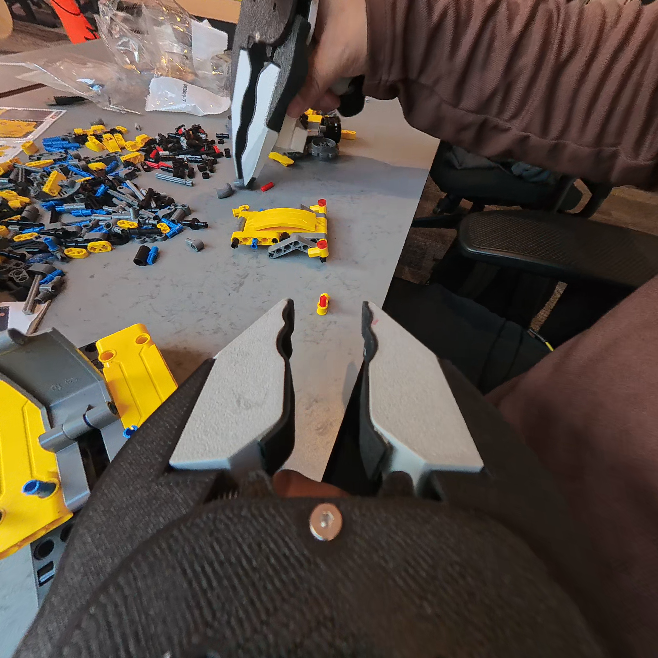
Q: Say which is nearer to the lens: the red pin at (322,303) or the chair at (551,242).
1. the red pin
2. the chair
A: 1
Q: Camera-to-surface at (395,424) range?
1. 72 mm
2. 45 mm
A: 1
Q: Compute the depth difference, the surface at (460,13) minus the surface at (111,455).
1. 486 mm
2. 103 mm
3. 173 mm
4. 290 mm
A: 2
